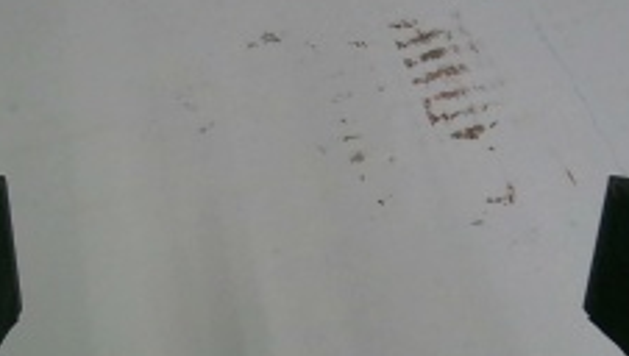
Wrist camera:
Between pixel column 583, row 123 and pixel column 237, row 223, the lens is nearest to pixel column 237, row 223.
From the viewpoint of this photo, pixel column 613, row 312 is 9.7cm away.
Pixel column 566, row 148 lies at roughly 29.0cm from the camera.
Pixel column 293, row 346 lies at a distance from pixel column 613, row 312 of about 15.2cm.
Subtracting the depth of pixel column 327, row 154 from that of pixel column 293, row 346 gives -3.9cm.
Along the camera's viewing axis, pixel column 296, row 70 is 28.9cm out.
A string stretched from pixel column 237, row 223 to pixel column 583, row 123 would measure 17.0cm.
